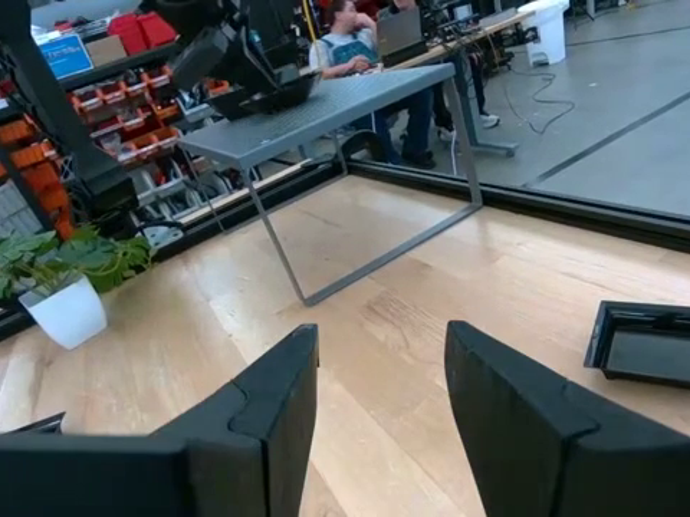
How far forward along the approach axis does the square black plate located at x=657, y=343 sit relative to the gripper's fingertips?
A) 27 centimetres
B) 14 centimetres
B) 14 centimetres
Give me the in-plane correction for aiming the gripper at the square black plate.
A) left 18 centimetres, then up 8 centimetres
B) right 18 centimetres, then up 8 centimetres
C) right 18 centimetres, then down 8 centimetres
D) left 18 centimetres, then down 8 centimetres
C) right 18 centimetres, then down 8 centimetres
